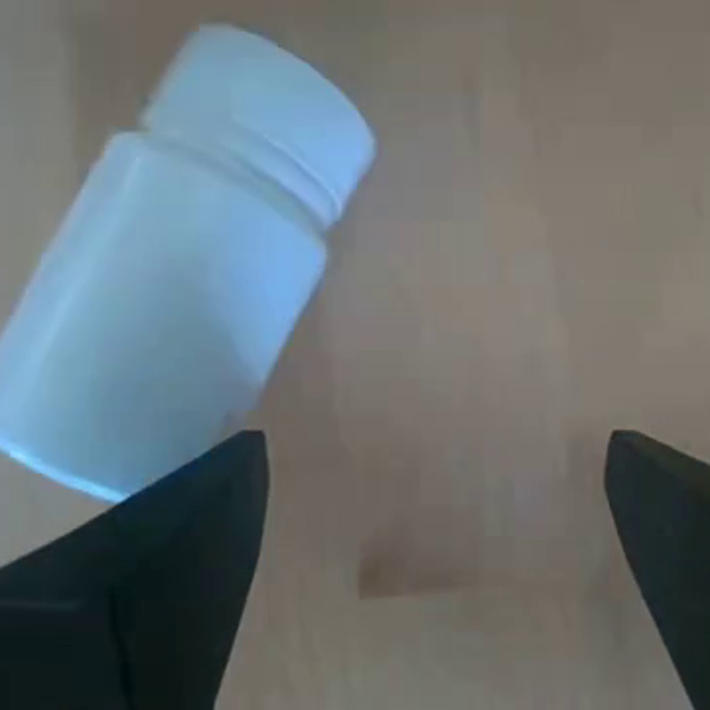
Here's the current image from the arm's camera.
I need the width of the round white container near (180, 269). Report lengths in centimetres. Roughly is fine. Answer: 4 centimetres
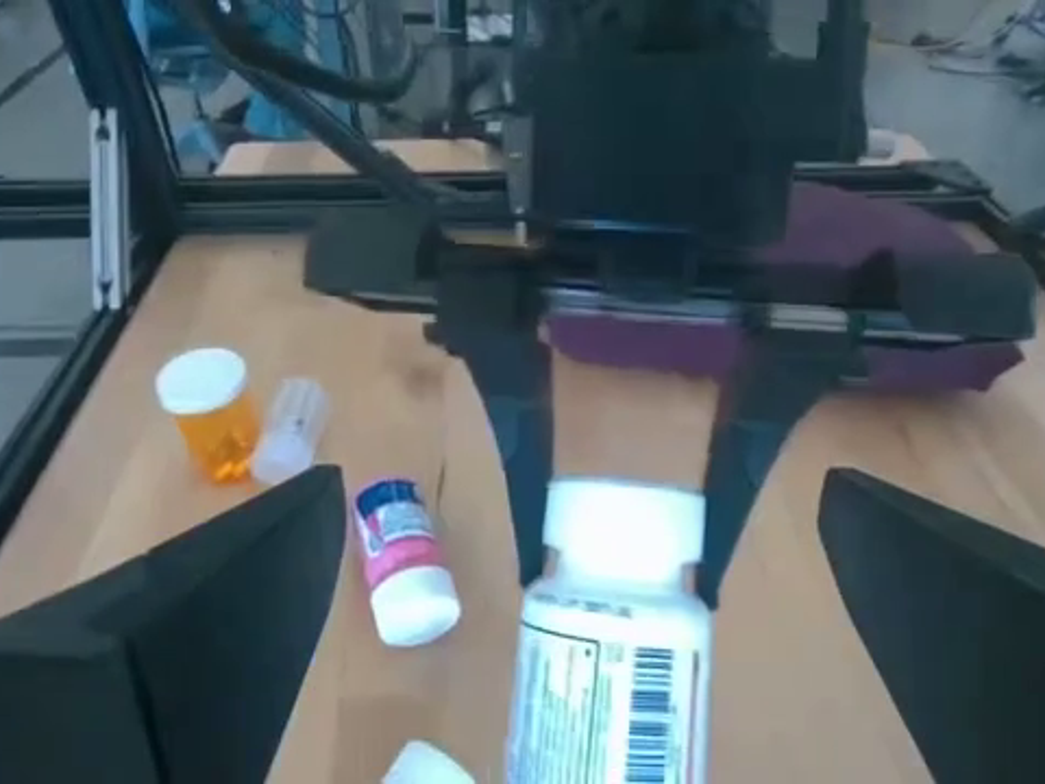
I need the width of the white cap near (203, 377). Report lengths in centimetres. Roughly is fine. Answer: 5 centimetres
